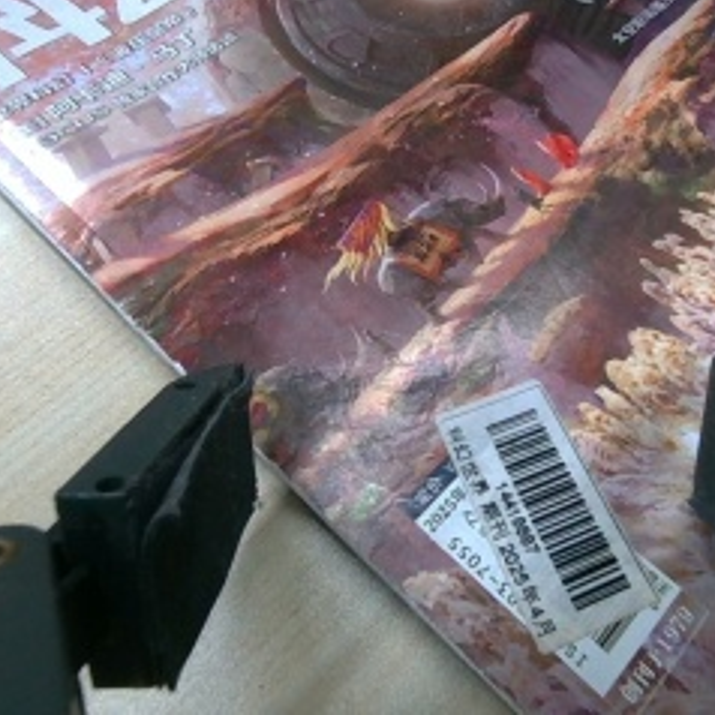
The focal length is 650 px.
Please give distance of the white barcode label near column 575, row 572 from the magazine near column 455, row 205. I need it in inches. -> 3.0 inches
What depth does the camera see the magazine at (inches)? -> 5.4 inches
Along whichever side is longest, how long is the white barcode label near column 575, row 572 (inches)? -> 1.5 inches
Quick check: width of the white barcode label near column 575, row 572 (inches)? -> 0.7 inches
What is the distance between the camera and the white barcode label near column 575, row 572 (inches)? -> 3.9 inches
